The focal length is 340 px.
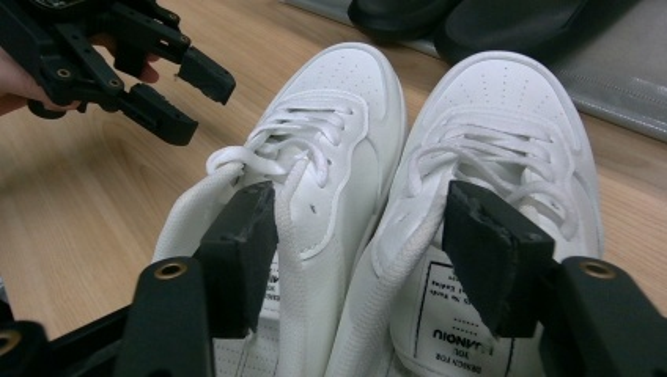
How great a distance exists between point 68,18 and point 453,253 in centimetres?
23.9

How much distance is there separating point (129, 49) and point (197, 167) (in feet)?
0.314

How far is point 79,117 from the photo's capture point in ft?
1.141

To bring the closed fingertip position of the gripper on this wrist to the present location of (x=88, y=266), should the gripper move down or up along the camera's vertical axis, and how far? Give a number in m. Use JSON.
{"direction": "down", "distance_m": 0.050}

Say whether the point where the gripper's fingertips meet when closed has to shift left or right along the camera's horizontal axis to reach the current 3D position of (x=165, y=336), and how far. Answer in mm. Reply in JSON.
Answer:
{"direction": "left", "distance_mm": 34}

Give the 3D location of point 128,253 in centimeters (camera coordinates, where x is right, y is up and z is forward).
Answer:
(-14.7, -4.7, 24.4)

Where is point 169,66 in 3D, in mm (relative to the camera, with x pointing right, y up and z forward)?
(-177, 131, 368)

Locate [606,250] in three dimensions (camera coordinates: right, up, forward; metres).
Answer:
(0.151, -0.034, 0.187)

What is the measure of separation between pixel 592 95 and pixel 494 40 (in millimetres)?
78

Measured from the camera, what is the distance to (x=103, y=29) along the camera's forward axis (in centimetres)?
21.9

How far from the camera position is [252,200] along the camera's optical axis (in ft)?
0.291

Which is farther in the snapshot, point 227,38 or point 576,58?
point 227,38

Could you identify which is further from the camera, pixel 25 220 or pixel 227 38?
pixel 227 38

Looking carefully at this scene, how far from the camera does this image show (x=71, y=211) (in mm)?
277

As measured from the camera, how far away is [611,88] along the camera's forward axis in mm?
238

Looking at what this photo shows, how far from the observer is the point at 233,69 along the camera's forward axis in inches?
13.50

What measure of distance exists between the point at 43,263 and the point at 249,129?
184mm

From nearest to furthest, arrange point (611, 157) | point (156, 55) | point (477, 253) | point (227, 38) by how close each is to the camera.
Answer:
point (477, 253) < point (611, 157) < point (156, 55) < point (227, 38)

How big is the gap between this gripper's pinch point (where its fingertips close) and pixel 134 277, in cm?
19.6

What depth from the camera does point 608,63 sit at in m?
0.252

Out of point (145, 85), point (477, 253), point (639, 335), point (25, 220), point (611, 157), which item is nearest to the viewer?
point (639, 335)

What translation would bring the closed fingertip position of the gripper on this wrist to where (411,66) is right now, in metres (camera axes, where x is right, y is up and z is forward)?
(0.059, 0.112, 0.184)

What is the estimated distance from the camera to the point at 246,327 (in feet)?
0.238

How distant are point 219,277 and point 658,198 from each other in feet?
0.812

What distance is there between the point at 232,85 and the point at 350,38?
0.144 metres

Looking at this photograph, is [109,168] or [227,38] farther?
[227,38]

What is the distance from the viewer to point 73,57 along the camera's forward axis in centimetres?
18.7
